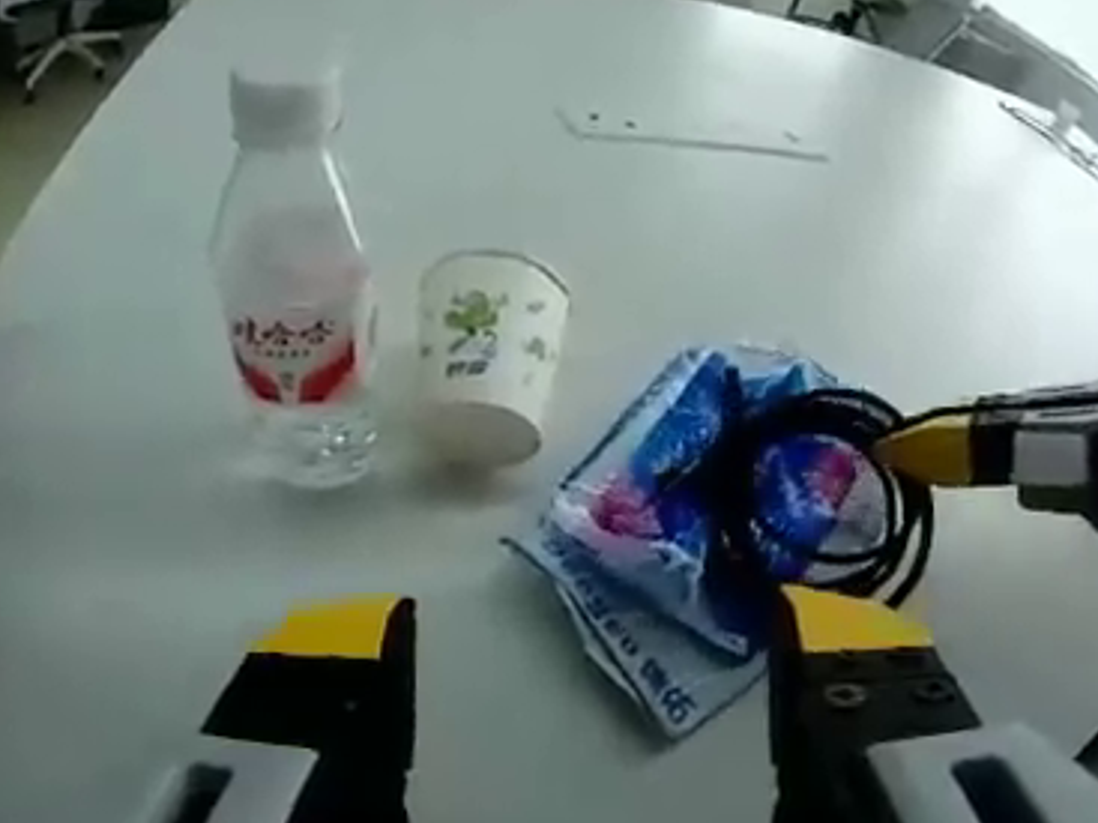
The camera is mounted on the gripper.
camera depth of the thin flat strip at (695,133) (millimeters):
579
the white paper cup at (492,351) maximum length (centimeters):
9.6
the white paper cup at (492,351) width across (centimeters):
5.9
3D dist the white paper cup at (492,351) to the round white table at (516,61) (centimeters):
47.8
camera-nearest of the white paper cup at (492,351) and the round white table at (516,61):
white paper cup
